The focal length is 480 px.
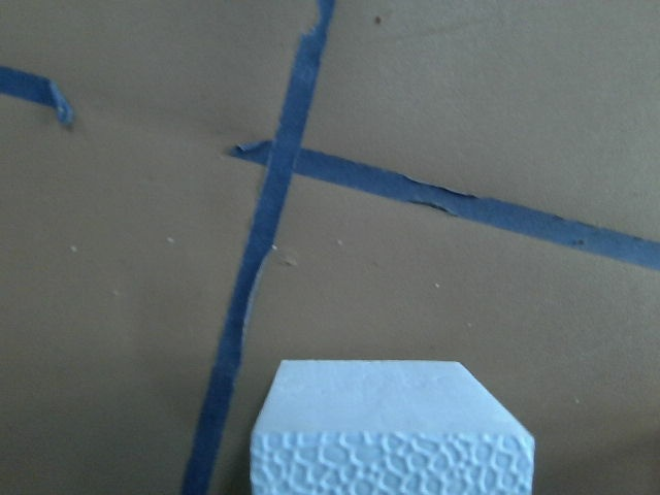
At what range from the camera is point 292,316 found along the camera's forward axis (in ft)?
0.57

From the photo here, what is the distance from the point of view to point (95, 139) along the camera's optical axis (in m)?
0.17

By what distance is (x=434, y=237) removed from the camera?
175 millimetres

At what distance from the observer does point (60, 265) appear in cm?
17.4

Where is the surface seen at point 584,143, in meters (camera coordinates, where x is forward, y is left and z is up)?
(0.175, -0.093, 0.037)

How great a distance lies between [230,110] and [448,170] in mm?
83

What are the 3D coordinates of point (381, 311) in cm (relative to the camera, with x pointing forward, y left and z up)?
(17.4, -1.8, -2.4)

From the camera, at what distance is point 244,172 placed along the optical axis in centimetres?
17.4

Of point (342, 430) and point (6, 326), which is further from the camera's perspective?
point (6, 326)

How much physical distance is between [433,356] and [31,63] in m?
0.18

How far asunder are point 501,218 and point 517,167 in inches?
0.76

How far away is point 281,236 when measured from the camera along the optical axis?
17.4 centimetres

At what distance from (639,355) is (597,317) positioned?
0.02m

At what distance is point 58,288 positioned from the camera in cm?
17.4

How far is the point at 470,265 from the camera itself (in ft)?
0.57

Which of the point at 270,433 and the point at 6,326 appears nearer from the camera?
the point at 270,433

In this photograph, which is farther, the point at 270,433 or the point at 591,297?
the point at 591,297

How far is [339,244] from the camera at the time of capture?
6.86 inches

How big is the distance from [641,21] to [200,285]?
0.19 meters

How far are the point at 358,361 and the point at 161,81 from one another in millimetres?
123

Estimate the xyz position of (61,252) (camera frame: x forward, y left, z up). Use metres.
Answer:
(0.174, 0.099, -0.002)
